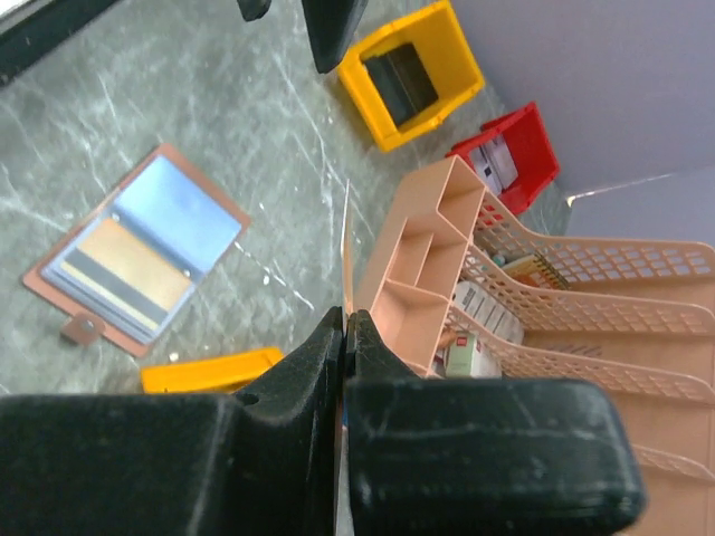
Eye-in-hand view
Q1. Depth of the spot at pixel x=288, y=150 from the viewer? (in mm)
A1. 475

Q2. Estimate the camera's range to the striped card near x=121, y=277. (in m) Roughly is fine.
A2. 0.35

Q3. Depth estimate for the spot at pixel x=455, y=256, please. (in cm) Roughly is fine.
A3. 51

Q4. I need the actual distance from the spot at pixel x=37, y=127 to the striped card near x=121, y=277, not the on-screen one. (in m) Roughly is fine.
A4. 0.13

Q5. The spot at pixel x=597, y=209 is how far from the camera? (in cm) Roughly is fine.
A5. 83

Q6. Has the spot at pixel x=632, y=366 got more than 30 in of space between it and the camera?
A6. no

